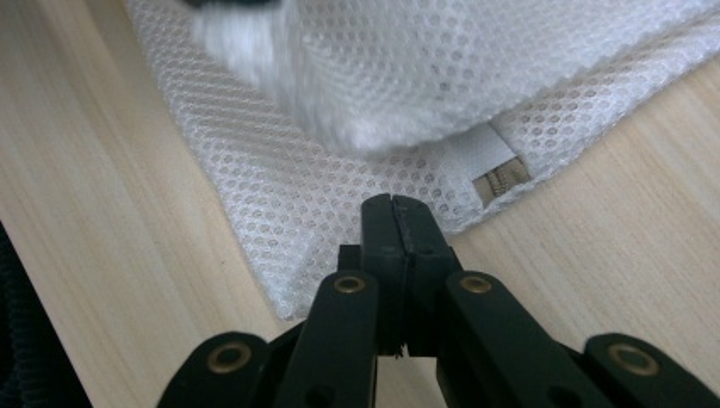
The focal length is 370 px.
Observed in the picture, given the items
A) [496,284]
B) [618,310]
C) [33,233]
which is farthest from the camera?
[33,233]

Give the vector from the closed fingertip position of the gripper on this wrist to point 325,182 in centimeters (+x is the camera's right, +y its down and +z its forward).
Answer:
(-2.0, -1.3, 0.3)

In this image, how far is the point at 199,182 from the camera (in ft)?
0.405

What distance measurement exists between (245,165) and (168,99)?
0.038 m

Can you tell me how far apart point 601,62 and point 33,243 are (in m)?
0.195

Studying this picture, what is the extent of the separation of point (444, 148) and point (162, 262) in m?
0.098

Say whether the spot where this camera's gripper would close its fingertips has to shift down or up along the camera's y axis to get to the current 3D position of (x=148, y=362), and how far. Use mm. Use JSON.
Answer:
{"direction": "down", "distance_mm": 44}

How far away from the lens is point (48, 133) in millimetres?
131

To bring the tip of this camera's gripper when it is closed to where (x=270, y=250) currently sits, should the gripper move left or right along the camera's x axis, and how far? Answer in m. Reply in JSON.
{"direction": "left", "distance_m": 0.036}

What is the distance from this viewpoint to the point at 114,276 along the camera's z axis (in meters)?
0.122

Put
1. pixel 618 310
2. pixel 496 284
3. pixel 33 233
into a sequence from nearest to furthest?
pixel 496 284
pixel 618 310
pixel 33 233

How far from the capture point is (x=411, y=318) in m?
0.066

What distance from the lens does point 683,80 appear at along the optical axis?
0.112 m

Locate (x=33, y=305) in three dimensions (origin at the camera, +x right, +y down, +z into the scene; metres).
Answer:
(-0.112, 0.035, 0.126)

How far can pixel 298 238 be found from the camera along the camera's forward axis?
11.3 cm

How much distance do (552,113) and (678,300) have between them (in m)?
0.064

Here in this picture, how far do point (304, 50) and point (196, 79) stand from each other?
3.9cm

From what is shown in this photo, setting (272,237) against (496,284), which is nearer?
(496,284)

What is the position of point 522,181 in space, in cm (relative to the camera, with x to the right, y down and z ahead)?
(4.9, -0.7, 11.1)

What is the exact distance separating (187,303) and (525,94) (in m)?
0.123

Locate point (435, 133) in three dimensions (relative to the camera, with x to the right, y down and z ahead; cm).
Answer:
(2.2, -2.0, 10.8)

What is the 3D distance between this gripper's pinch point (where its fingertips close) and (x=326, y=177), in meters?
0.024

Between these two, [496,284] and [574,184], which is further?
[574,184]

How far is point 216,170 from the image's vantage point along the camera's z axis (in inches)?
4.76

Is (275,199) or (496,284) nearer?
(496,284)

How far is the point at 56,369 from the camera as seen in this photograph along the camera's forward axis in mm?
121

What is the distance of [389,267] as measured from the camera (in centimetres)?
6.4
